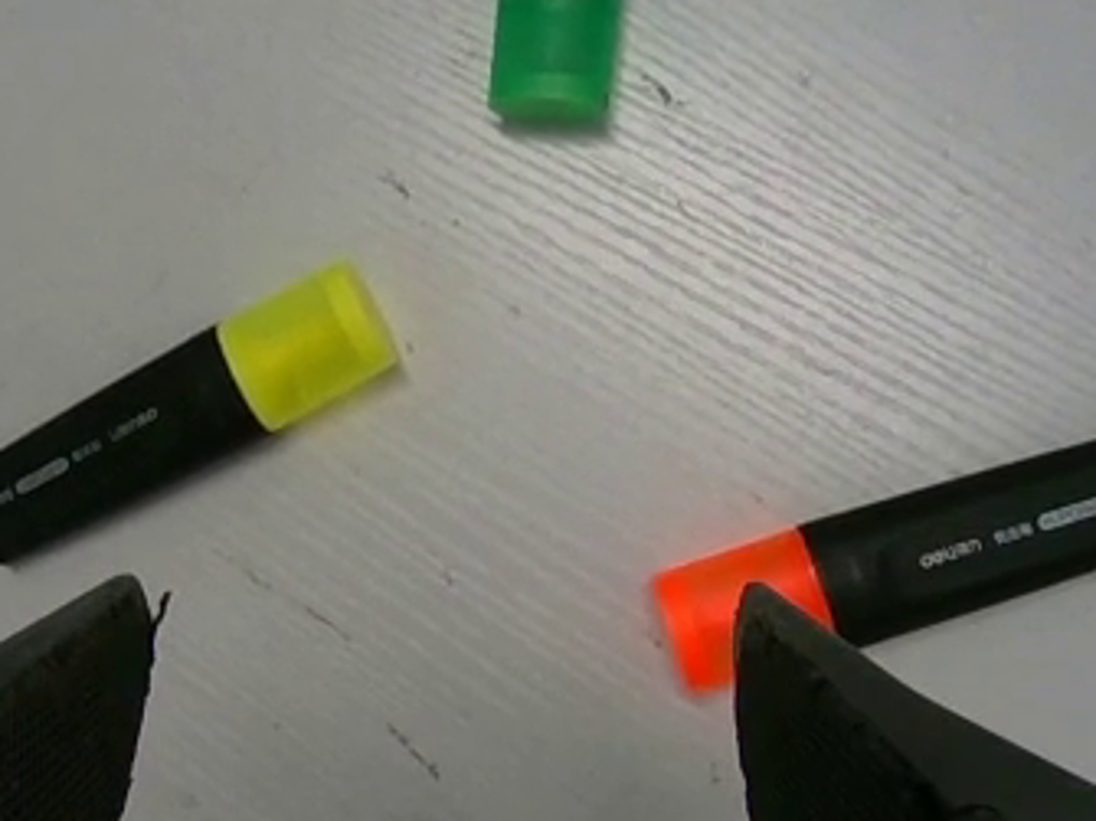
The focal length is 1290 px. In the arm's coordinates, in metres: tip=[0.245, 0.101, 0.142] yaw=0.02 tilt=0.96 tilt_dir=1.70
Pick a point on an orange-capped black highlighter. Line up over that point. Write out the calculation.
Orange-capped black highlighter: at (917, 560)
Spot straight below the gripper: (557, 585)
Gap right in the picture ~ 0.073 m
Gap up in the picture ~ 0.007 m
Picture right, in the arm's axes = (cos(yaw), sin(yaw)) = (cos(0.02), sin(0.02)) = (1.000, 0.020)
Picture up, in the arm's axes = (-sin(yaw), cos(yaw)) = (-0.020, 1.000)
Move = gap right * picture right + gap up * picture up = 0.073 * (1.000, 0.020) + 0.007 * (-0.020, 1.000) = (0.073, 0.008) m
New position = tip + move = (0.245, 0.101) + (0.073, 0.008) = (0.318, 0.109) m
Distance to move = sqrt(0.073**2 + 0.008**2) = 0.073 m
Lined up before moving (within 0.02 m)? 0.073 >= 0.02, so no
